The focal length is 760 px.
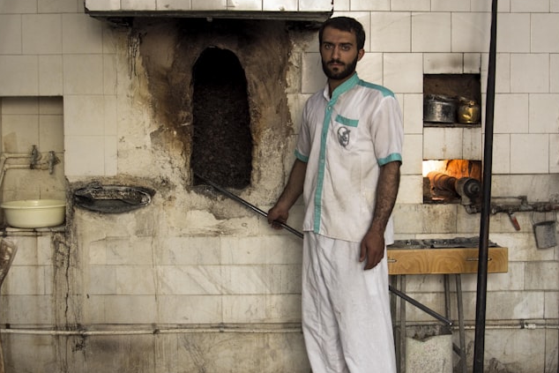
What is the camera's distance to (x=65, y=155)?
3.82m

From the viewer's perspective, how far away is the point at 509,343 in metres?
3.95

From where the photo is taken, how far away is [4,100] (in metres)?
4.03

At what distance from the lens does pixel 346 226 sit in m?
3.28

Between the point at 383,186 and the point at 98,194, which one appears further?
the point at 98,194

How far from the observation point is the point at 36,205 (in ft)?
12.6

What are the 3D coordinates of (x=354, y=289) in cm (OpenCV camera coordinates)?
(33, 45, 328)

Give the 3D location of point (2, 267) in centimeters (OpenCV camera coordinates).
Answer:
(-92, 27, 251)

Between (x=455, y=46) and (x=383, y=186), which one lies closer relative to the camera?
(x=383, y=186)

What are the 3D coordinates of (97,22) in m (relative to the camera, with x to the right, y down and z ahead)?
(-0.91, -0.82, 3.80)

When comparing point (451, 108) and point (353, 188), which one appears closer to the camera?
point (353, 188)

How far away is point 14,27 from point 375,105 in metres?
1.88

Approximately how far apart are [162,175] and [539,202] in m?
1.93

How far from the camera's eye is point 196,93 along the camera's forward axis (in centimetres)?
407

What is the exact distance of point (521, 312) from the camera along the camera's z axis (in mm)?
3948

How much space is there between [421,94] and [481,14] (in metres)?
0.51

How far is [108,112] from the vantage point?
3.82 metres

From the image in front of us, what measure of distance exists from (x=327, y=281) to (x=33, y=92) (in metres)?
1.78

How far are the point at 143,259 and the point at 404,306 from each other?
1.33 m

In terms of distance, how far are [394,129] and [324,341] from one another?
3.33ft

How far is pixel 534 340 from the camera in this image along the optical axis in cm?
396
